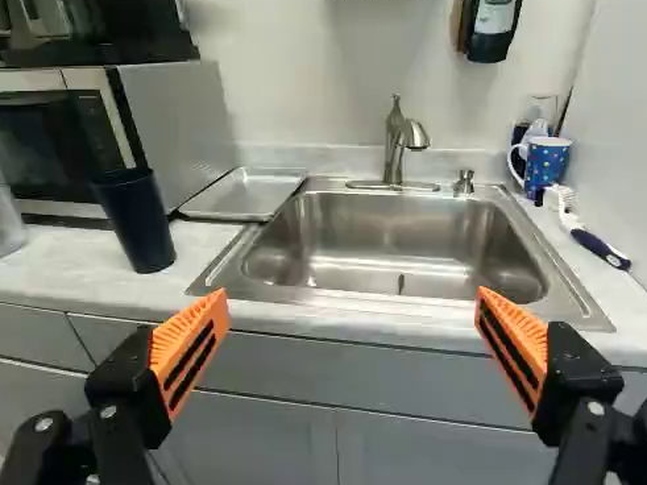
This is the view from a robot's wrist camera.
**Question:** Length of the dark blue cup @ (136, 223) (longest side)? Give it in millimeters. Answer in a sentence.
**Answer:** The overall length of the dark blue cup @ (136, 223) works out to 179 millimeters.

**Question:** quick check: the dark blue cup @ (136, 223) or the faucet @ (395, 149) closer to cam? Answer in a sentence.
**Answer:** Checking the dark blue cup @ (136, 223) against the faucet @ (395, 149), the one with less depth is the dark blue cup.

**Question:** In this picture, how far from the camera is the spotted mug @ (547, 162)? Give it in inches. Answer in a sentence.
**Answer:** The camera sees the spotted mug @ (547, 162) at a depth of 28.7 inches.

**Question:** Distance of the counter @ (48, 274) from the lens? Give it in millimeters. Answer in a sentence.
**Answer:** The camera is separated from the counter @ (48, 274) by 543 millimeters.

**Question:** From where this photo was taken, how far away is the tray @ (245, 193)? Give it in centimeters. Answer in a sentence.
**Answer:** The tray @ (245, 193) has a depth from the camera of 83.8 centimeters.

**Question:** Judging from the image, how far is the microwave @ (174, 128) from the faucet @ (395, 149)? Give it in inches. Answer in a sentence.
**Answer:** Going straight from the microwave @ (174, 128) to the faucet @ (395, 149) covers 20.0 inches.

